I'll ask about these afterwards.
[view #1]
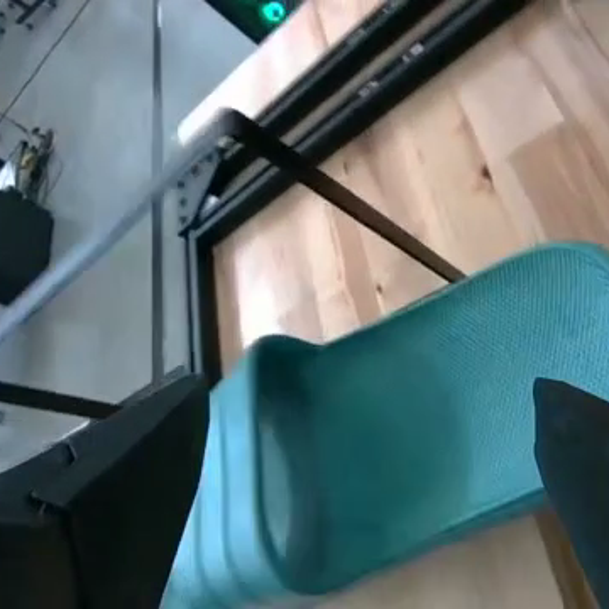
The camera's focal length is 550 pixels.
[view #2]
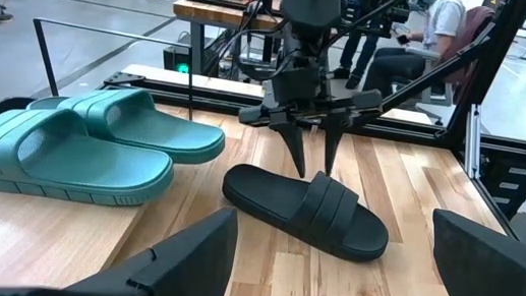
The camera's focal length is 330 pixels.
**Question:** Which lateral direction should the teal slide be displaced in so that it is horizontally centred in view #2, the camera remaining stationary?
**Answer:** right

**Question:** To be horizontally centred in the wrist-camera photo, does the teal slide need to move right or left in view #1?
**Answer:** left

